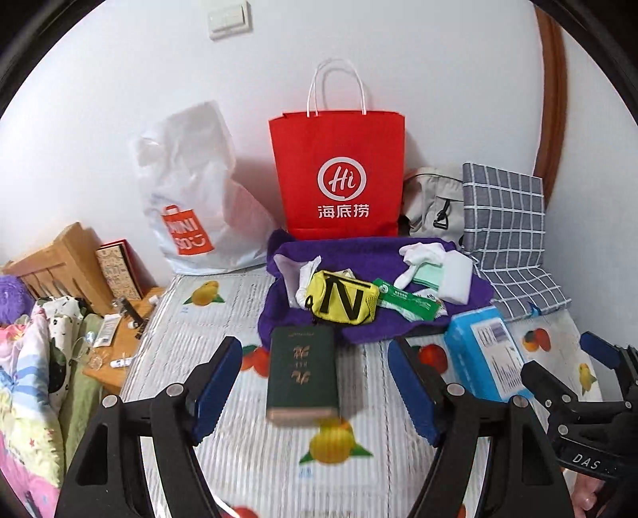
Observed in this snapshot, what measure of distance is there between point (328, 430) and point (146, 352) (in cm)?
33.4

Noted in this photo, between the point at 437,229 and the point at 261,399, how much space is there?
0.445 m

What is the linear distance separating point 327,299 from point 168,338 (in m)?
0.291

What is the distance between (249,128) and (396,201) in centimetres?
34.0

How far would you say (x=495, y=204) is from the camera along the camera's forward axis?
361 mm

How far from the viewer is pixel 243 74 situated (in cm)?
35.4

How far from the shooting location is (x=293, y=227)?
48.7cm

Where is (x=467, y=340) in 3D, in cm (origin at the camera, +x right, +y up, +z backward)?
(20.0, -8.3, -27.0)

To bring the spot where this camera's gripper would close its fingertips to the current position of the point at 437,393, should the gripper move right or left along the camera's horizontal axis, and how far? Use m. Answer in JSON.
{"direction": "right", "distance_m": 0.043}

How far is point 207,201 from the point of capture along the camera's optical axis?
0.341m

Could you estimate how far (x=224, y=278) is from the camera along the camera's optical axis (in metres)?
0.467

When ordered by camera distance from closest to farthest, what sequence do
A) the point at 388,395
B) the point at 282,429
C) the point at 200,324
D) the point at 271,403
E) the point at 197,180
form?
the point at 271,403
the point at 282,429
the point at 388,395
the point at 197,180
the point at 200,324

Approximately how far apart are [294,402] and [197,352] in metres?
0.205

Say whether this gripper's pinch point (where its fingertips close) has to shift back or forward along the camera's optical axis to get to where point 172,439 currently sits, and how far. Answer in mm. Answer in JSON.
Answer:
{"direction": "back", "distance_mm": 82}

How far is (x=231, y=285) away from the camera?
0.452m

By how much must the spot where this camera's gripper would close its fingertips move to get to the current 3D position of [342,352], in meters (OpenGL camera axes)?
(0.039, -0.074, -0.212)

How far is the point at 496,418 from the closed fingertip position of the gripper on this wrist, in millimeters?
98

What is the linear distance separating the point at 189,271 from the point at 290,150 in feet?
1.048

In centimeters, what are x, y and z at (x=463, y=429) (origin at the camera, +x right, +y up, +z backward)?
(4.4, -4.6, -5.3)

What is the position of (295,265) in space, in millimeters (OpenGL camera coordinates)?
(-36, 21, -448)

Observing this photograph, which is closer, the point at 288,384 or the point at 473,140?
the point at 288,384

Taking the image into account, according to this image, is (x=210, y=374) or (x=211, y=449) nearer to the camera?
(x=210, y=374)

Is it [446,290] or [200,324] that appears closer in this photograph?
[446,290]

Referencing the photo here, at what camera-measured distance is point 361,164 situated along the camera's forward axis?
1.263 ft

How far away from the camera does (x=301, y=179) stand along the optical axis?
410 millimetres

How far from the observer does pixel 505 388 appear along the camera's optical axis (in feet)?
0.690

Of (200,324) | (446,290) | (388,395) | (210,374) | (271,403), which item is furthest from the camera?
(200,324)
